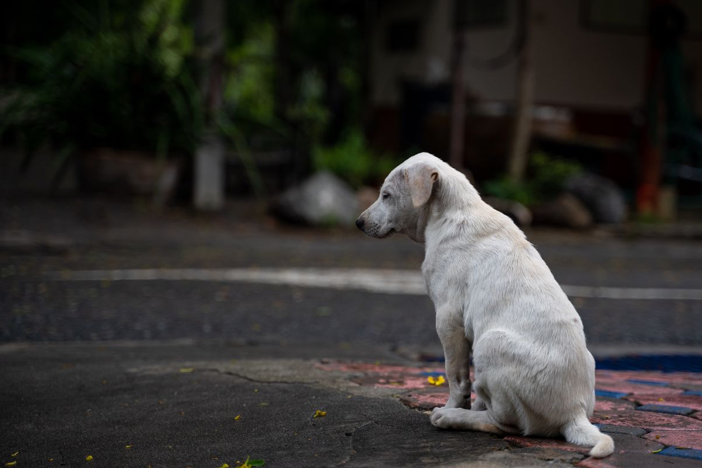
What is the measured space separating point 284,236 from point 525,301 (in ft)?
26.3

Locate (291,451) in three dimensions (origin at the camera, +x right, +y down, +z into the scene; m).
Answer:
(-0.23, 0.82, 2.93)

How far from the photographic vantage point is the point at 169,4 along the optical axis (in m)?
14.0

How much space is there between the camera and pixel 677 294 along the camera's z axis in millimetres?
7845

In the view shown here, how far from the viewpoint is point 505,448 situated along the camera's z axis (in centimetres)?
288

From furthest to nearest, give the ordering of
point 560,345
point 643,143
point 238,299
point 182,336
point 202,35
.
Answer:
point 643,143, point 202,35, point 238,299, point 182,336, point 560,345

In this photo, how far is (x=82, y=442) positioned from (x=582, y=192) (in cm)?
1134

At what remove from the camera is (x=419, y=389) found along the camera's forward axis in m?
3.82

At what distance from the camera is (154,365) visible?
4.41m

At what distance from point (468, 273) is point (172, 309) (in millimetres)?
3732

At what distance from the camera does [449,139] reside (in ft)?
48.4

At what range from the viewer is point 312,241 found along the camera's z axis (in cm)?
1048

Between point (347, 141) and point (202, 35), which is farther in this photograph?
point (347, 141)

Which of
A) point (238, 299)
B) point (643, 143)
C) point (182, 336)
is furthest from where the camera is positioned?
point (643, 143)

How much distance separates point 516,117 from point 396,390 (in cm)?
1036

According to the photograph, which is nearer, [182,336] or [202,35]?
[182,336]

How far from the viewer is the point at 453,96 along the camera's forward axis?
13.1 metres

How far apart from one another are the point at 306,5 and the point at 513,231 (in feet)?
58.2

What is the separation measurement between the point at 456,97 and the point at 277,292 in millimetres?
7004

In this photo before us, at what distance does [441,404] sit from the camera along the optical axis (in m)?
3.49

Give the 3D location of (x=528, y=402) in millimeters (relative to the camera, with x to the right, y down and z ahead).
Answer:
(659, 625, 2897)

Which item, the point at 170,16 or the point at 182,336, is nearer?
the point at 182,336

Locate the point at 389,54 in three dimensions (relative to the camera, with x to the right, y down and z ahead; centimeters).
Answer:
(102, -471, 2042)
